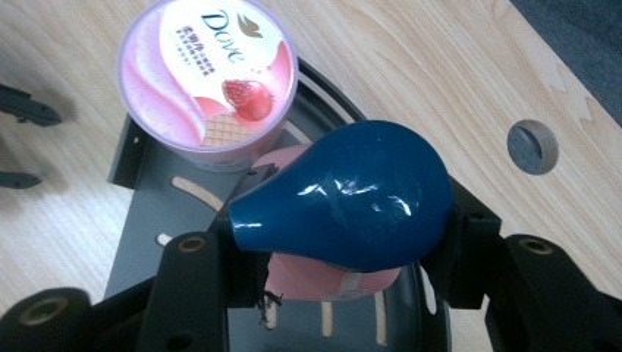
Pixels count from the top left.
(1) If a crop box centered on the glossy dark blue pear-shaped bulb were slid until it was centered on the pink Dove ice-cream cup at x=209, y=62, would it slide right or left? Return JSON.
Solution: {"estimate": "left"}
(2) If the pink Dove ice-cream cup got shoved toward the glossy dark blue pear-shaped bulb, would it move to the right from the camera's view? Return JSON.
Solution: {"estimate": "yes"}
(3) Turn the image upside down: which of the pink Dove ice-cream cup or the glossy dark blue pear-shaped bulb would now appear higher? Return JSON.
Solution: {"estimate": "the glossy dark blue pear-shaped bulb"}
